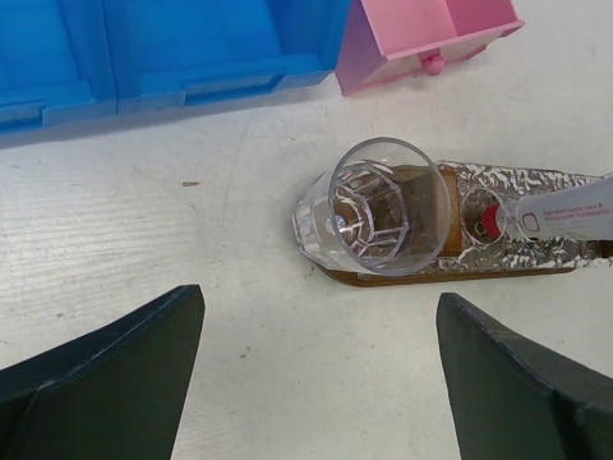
The z-distance from the camera to the red cap at pixel [489, 220] is 351 mm.
A string stretched from the red cap at pixel [489, 220] to the surface at [110, 197] would measure 265 mm.
The camera sees the surface at [110, 197] at a depth of 352 mm.
The picture puts the surface at [512, 217] at a depth of 361 mm.
Taking depth into account, the surface at [308, 50] and the surface at [245, 364] are 235 mm apart.
The surface at [245, 364] sits 370 mm from the camera.
As for the surface at [114, 238] and the surface at [424, 334], the farther away is the surface at [424, 334].
Comparing the surface at [95, 100] and the surface at [308, 50], the more distant object is the surface at [308, 50].
